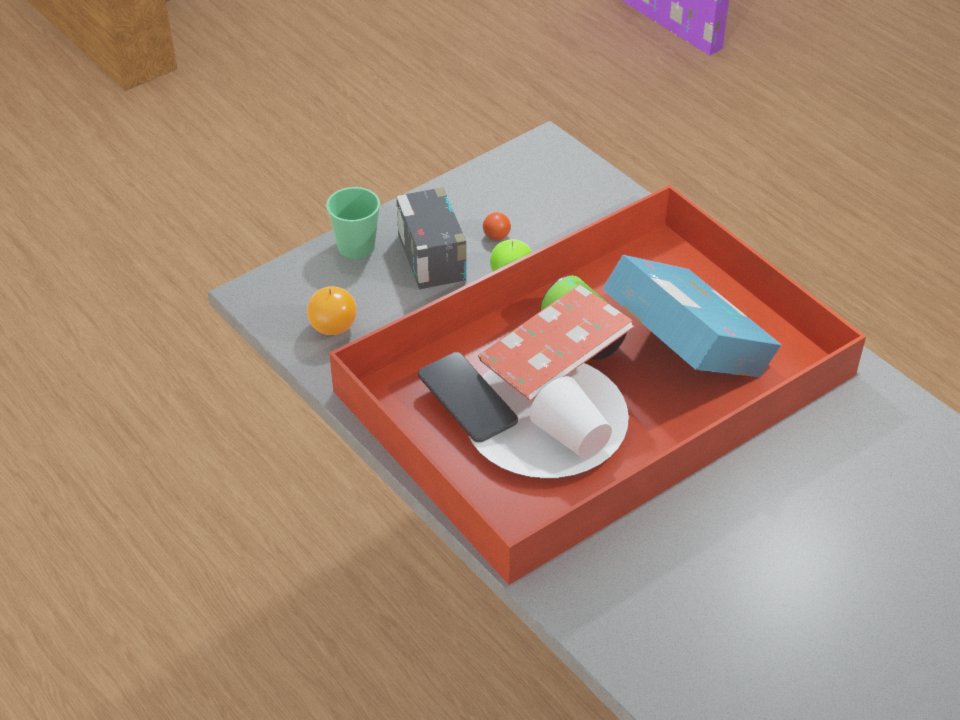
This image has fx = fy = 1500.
[request] If I'm looking through this camera, how far away is the phone at x=468, y=397? Tell me briefly.
[reply] Depth: 2.00 metres.
[request] If I'm looking through this camera, how far away is the surface at x=718, y=379? Tell me briefly.
[reply] Depth: 2.06 metres.
[request] If I'm looking through this camera, how far away is the ball at x=496, y=226? Tell me briefly.
[reply] Depth: 2.24 metres.
